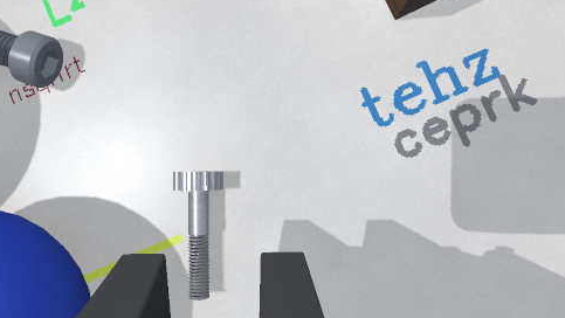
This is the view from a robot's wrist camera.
Estimate depth: point (116, 221).
=> 5.6 in
Could you check if the bolt near (198, 225) is closer to the camera than 9 in? (yes/no)
=> yes
Range to point (373, 89)?
=> 5.4 in
Give me the range from the camera to point (468, 294).
=> 5.3 in
